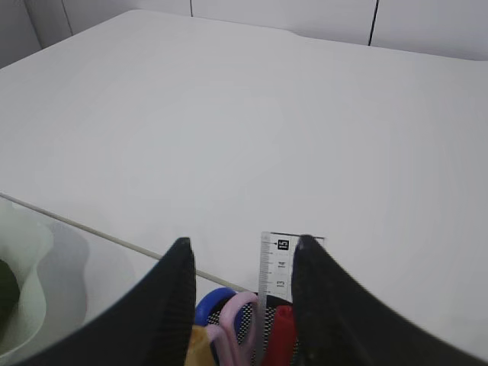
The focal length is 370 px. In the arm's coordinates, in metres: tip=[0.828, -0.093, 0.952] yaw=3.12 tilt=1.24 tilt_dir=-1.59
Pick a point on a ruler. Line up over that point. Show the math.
Ruler: pixel (278, 245)
Going straight down, the gripper lands at: (241, 340)
Gap right in the image ≈ 0.017 m
Gap up in the image ≈ 0.028 m
Image right, in the arm's axes = (cos(yaw), sin(yaw)) = (cos(3.12), sin(3.12)) = (-1.000, 0.022)
Image up, in the arm's axes = (-sin(yaw), cos(yaw)) = (-0.022, -1.000)
Move = gap right * image right + gap up * image up = 0.017 * (-1.000, 0.022) + 0.028 * (-0.022, -1.000) = (-0.018, -0.028) m
Goal = tip + move = (0.828, -0.093) + (-0.018, -0.028) = (0.810, -0.121) m
Distance to move = sqrt((-0.018)^2 + (-0.028)^2) = 0.033 m
Lined up before the move (within 0.02 m)? 0.033 >= 0.02, so no
